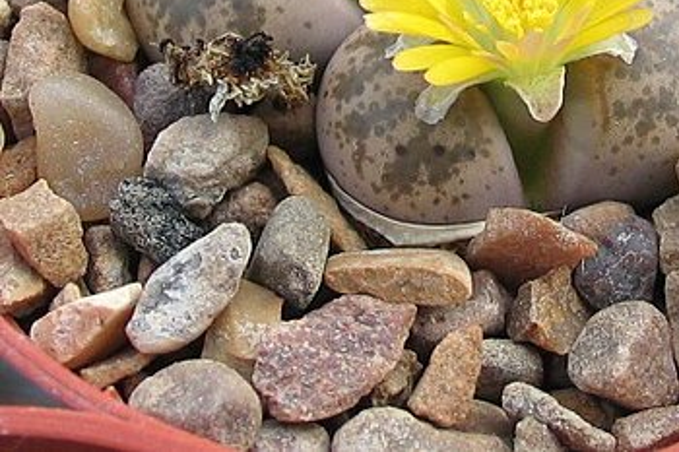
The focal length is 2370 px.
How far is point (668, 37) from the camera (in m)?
0.187
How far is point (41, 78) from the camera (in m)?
0.192
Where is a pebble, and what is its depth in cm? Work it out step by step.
Position in the image: (330, 357)
Opposite edges: (262, 396), (414, 307)
Apparent size = sqrt((414 - 262)^2 + (396 - 307)^2) = 176 px
Actual size ≈ 1.3 cm
Distance from the camera = focal length * actual size / apparent size = 2370 * 1.3 / 176 = 17.5 cm
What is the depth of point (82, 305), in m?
0.177
